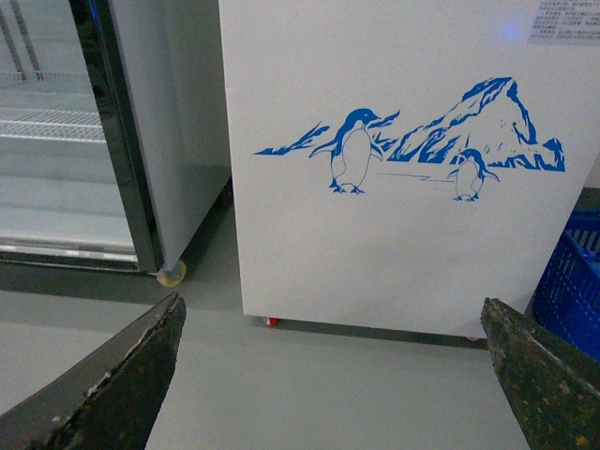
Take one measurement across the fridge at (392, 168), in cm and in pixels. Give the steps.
Physical size ≈ 49.8 cm
Endpoints: (232, 168), (590, 168)
Size in pixels = 590 - 232 = 358 px
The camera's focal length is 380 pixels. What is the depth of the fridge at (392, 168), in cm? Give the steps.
Distance from the camera = focal length * physical size / size in pixels = 380 * 49.8 / 358 = 52.9 cm
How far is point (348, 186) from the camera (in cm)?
55.4
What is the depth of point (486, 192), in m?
0.534
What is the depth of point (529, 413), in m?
0.081
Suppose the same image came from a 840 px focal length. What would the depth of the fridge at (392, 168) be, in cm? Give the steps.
Distance from the camera = focal length * physical size / size in pixels = 840 * 49.8 / 358 = 116.8 cm
